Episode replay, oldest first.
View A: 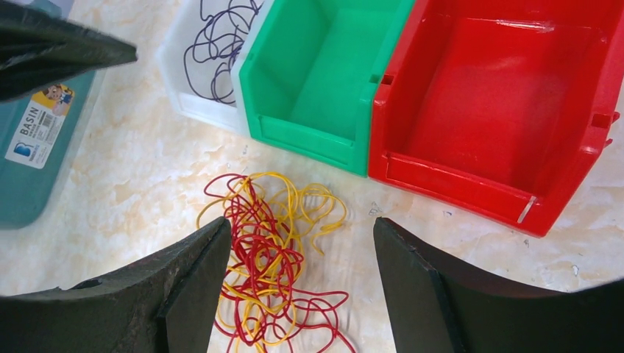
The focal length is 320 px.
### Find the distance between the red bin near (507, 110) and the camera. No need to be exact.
Approx. 0.25m

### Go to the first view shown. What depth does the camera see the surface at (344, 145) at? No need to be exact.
Approx. 0.25m

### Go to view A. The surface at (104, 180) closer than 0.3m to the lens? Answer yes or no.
No

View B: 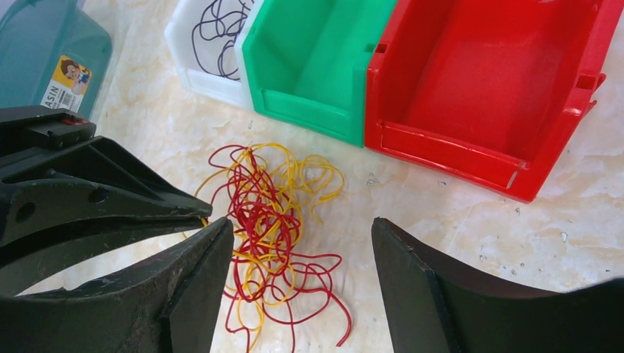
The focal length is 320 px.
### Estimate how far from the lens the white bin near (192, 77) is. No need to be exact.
Approx. 0.36m

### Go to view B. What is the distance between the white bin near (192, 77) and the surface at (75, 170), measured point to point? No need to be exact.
Approx. 0.23m

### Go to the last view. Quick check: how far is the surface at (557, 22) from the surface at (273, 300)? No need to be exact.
Approx. 0.33m

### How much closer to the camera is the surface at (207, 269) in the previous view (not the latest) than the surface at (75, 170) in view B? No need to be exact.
0.04m

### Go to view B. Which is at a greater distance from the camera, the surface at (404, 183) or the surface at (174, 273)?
The surface at (404, 183)

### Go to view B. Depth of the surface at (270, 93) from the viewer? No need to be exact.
Approx. 0.29m

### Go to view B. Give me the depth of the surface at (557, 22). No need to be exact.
Approx. 0.24m

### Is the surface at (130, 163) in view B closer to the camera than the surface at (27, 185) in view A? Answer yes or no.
Yes

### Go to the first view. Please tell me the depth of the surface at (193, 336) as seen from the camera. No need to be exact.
Approx. 0.10m

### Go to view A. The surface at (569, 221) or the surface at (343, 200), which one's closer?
The surface at (569, 221)

